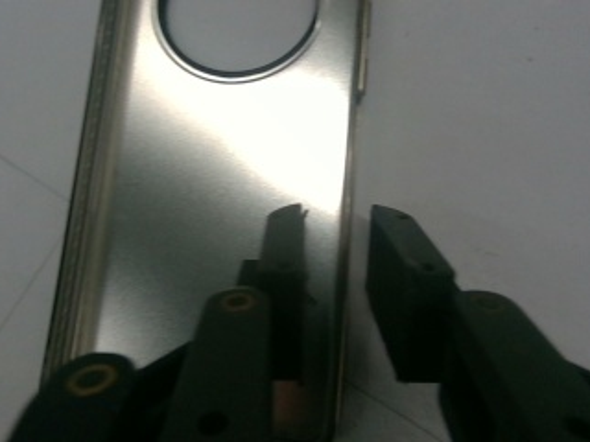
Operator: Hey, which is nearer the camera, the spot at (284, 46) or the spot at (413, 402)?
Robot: the spot at (413, 402)
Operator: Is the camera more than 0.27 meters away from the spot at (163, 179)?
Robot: no
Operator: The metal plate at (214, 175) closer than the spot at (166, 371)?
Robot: no
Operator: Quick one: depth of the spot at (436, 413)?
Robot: 0.104 meters
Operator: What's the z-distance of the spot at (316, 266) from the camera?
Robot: 0.113 meters
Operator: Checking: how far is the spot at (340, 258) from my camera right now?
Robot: 0.113 meters
